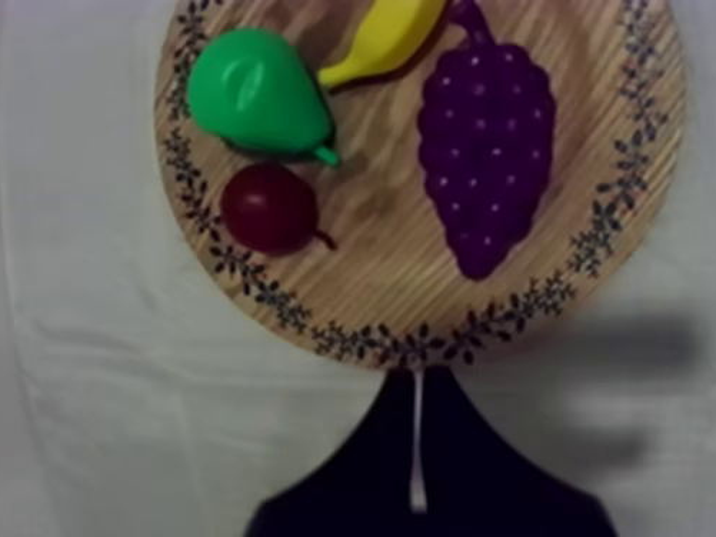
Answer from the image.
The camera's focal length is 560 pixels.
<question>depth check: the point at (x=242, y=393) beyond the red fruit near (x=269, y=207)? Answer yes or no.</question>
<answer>yes</answer>
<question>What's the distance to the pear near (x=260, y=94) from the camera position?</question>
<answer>The estimated depth of the pear near (x=260, y=94) from the camera is 10.8 in.</answer>
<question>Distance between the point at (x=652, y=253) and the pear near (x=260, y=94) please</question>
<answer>As the crow flies, the point at (x=652, y=253) to the pear near (x=260, y=94) is 8.9 in.</answer>
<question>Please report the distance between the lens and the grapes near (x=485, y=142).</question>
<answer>The image puts the grapes near (x=485, y=142) at a depth of 9.6 in.</answer>
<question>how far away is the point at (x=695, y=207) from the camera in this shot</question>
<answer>Measured from the camera, the point at (x=695, y=207) is 10.1 in away.</answer>
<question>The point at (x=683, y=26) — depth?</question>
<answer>The point at (x=683, y=26) has a depth from the camera of 9.6 in.</answer>
